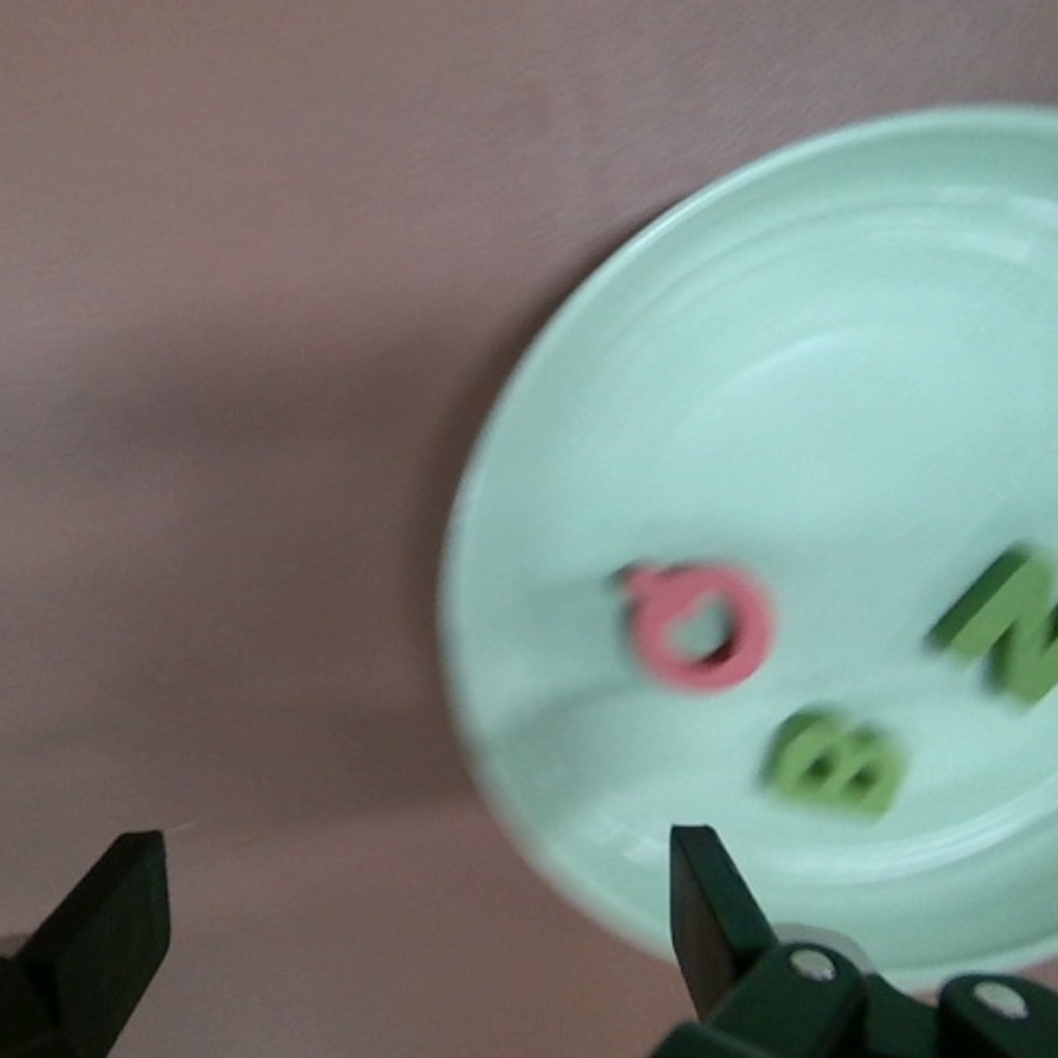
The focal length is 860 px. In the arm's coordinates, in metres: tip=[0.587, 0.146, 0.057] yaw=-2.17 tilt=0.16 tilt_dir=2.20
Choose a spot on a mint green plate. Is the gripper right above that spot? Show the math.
Mint green plate: at (878, 362)
Going straight down, the gripper lands at: (441, 706)
Gap right in the picture: about 0.099 m
Gap up in the picture: about 0.087 m
Picture right, in the arm's axes = (cos(yaw), sin(yaw)) = (cos(-2.17), sin(-2.17)) = (-0.564, -0.826)
Picture up, in the arm's axes = (-sin(yaw), cos(yaw)) = (0.826, -0.564)
Move = gap right * picture right + gap up * picture up = 0.099 * (-0.564, -0.826) + 0.087 * (0.826, -0.564) = (0.016, -0.131) m
Target = tip + move = (0.587, 0.146) + (0.016, -0.131) = (0.603, 0.015) m
Length of the move = sqrt(0.016^2 + (-0.131)^2) = 0.132 m
Lined up (within 0.02 m)? 0.132 >= 0.02, so no
